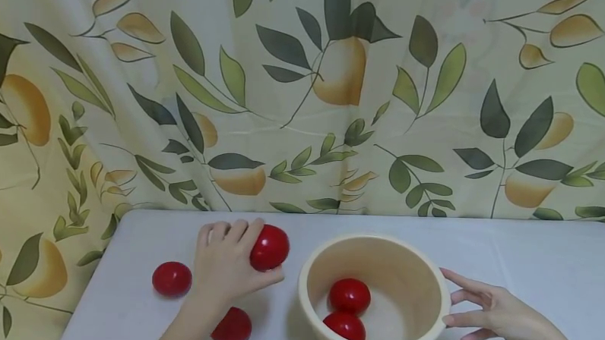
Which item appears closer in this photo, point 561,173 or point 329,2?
point 329,2

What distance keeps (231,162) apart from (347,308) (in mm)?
339

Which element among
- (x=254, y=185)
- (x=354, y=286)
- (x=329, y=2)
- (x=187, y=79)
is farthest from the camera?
(x=254, y=185)

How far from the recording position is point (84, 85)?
55.7 cm

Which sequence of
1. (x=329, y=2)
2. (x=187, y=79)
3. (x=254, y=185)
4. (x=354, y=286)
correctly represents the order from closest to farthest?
(x=329, y=2), (x=187, y=79), (x=354, y=286), (x=254, y=185)

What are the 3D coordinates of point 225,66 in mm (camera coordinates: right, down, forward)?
(-106, -157, 510)

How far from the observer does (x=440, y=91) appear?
0.543 metres

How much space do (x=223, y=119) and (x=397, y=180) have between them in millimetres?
339

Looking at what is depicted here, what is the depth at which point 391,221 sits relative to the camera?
745 millimetres

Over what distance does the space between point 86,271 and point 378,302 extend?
1.760 feet

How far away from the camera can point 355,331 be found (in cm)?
52.9

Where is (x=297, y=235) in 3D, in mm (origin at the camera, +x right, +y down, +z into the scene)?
(-9, 140, 689)

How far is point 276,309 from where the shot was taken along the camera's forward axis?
583mm

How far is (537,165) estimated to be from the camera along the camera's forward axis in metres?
0.640

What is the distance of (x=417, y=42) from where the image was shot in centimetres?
48.9

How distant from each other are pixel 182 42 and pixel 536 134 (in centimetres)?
54.8

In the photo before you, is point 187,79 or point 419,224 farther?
point 419,224

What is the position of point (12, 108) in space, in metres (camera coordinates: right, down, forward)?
(-0.377, -0.089, 0.465)

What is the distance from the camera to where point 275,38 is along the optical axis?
48.3 cm

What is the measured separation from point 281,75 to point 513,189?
19.09 inches

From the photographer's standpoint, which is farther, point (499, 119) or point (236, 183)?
point (236, 183)

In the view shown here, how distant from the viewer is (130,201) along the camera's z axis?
0.769 meters

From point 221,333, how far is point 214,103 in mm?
398
